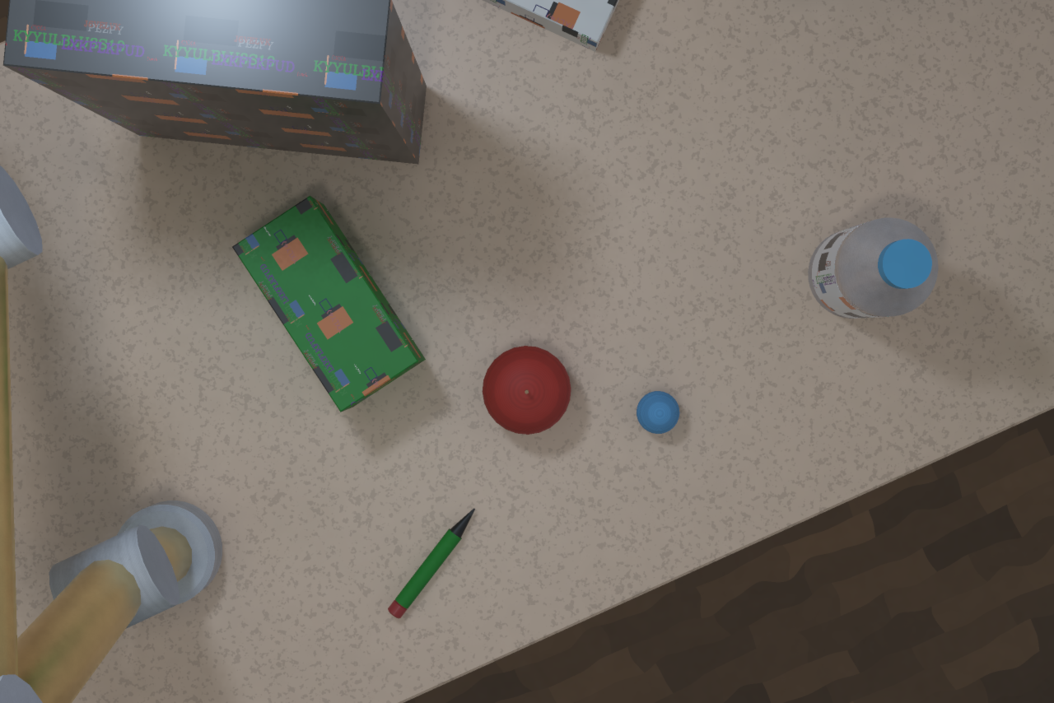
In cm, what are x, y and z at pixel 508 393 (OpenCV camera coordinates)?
(-1.2, 2.9, 103.9)

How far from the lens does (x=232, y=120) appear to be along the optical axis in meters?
0.95

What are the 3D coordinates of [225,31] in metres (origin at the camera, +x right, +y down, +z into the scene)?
(-0.158, -0.167, 0.806)

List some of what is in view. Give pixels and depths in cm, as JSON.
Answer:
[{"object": "bottle", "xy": [874, 269], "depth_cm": 95.6}, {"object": "box", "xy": [232, 70], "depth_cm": 80.6}]

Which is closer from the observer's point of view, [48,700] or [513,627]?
[48,700]

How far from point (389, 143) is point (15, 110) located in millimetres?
298

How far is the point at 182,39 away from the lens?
0.81 metres

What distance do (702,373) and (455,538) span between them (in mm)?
210

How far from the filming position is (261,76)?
80.6 cm

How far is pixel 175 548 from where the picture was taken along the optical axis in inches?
40.31

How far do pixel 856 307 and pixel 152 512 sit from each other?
494 mm

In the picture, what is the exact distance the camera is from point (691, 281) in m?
1.09

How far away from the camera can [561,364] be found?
1059 millimetres

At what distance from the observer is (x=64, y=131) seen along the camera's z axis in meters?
1.09

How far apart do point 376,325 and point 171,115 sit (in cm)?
18.8

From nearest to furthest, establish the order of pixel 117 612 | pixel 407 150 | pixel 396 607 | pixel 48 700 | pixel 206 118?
pixel 48 700 < pixel 117 612 < pixel 206 118 < pixel 407 150 < pixel 396 607

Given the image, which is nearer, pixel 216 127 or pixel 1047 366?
pixel 216 127

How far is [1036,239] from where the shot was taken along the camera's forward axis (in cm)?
109.3
